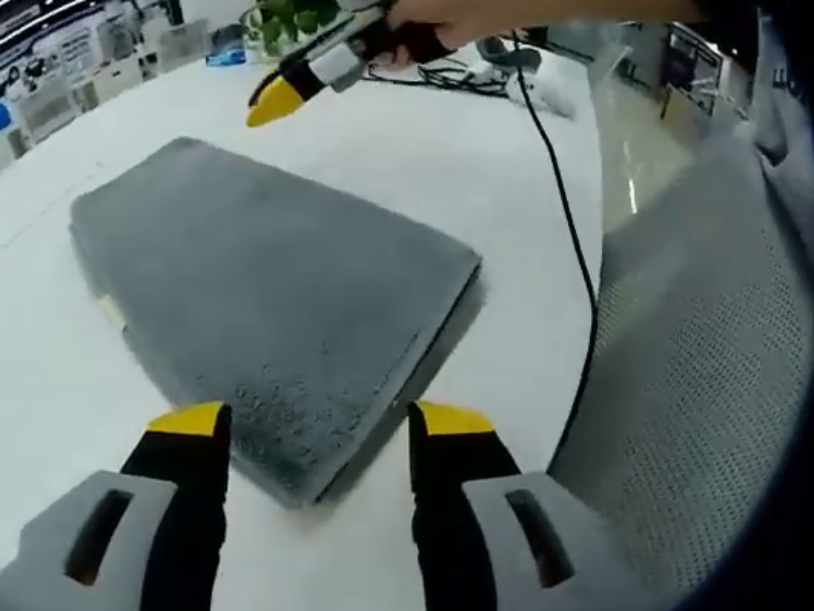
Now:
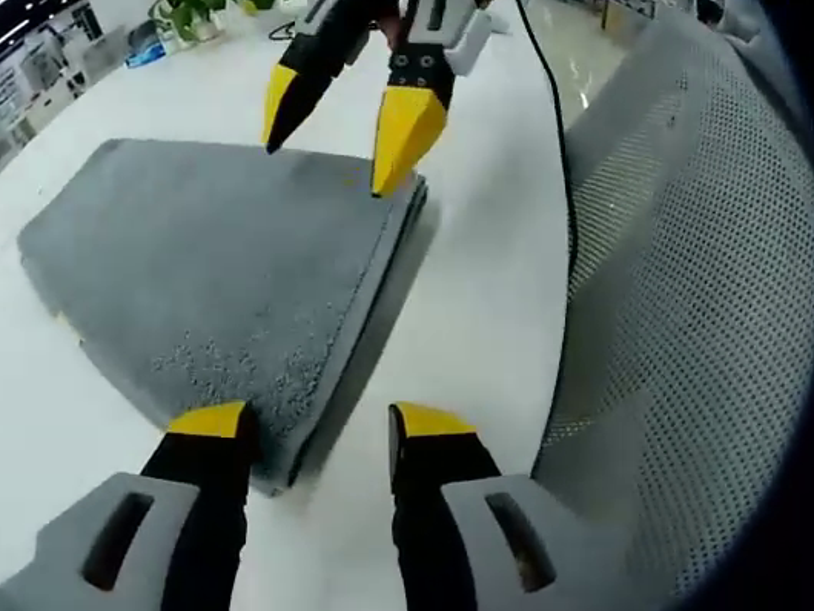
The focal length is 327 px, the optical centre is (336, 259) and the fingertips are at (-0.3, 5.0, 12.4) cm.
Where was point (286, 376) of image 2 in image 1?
[333, 409]
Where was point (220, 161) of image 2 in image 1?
[294, 196]
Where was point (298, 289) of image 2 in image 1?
[355, 337]
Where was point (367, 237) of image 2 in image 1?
[424, 304]
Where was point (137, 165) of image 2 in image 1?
[209, 170]
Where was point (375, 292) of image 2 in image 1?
[421, 355]
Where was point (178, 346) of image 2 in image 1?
[227, 357]
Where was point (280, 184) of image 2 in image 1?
[348, 230]
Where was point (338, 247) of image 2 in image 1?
[395, 306]
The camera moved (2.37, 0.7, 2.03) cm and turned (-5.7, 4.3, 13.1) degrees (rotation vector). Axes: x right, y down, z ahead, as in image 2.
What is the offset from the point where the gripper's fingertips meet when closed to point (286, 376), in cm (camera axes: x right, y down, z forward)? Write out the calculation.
In image 1: (333, 409)
Lens distortion: too large to triangulate
Estimated depth ≈ 12.6 cm
Right of the camera ≈ -2.0 cm
Down from the camera ≈ 4.8 cm
Offset = (right, down, depth) − fingertips = (-2.0, 4.8, 12.6) − (-0.3, 5.0, 12.4) = (-1.7, -0.2, 0.2) cm
Between the fingers? yes
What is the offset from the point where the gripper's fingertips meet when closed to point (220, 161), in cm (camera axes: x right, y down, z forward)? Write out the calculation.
In image 1: (294, 196)
Lens distortion: too large to triangulate
Estimated depth ≈ 22.3 cm
Right of the camera ≈ -8.5 cm
Down from the camera ≈ -7.2 cm
Offset = (right, down, depth) − fingertips = (-8.5, -7.2, 22.3) − (-0.3, 5.0, 12.4) = (-8.2, -12.2, 9.9) cm
Between the fingers? no
